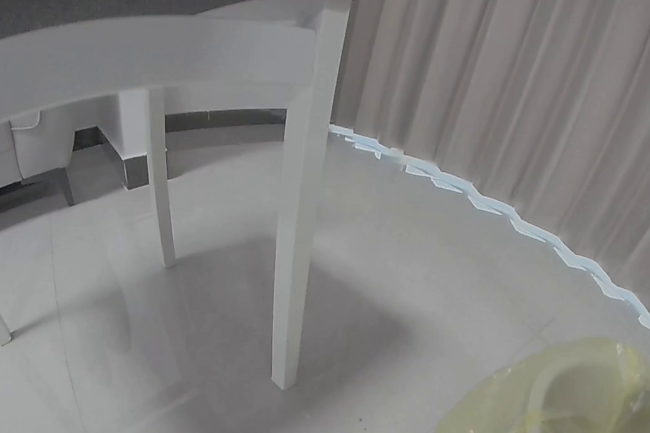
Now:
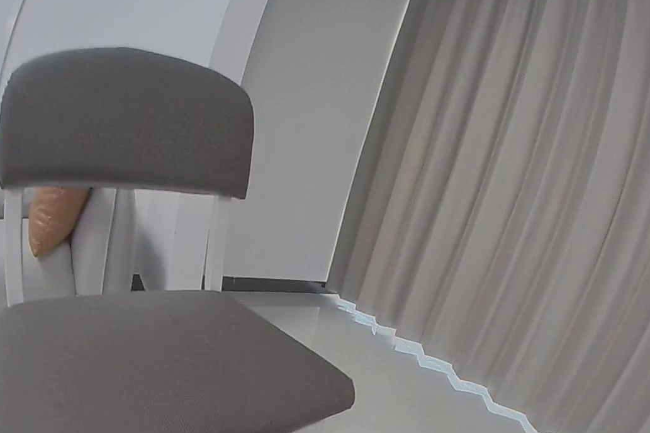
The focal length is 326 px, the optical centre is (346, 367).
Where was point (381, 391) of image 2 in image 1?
[393, 208]
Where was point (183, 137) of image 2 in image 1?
out of view
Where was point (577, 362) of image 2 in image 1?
[620, 174]
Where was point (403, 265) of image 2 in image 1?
[407, 76]
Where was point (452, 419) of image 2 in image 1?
[479, 233]
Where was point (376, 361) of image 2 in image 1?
[384, 179]
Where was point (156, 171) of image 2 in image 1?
out of view
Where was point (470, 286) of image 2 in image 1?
[489, 91]
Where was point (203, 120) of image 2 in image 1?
out of view
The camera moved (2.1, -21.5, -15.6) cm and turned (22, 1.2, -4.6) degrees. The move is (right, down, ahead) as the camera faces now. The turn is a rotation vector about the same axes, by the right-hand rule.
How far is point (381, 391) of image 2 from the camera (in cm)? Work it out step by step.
In image 1: (393, 208)
Lens distortion: too large to triangulate
Estimated depth ≈ 131.6 cm
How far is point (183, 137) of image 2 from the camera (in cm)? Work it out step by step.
In image 1: out of view, so can't triangulate
Estimated depth ≈ 39.3 cm
